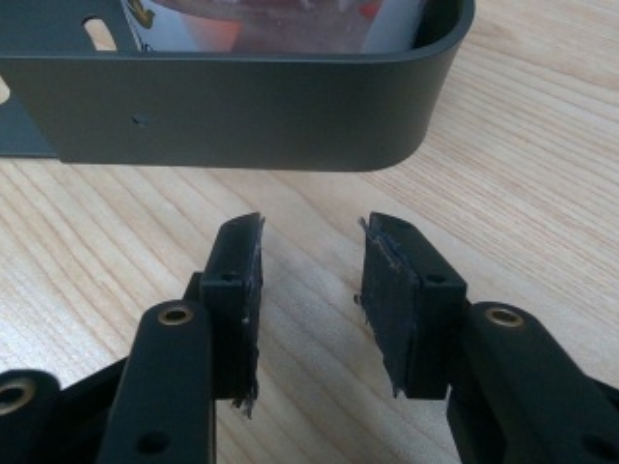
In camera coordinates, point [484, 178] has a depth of 13.4 centimetres.
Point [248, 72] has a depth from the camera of 9.8 centimetres.
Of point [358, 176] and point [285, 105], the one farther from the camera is point [358, 176].
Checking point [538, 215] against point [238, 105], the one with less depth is point [238, 105].
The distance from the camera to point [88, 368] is 9.9 centimetres.
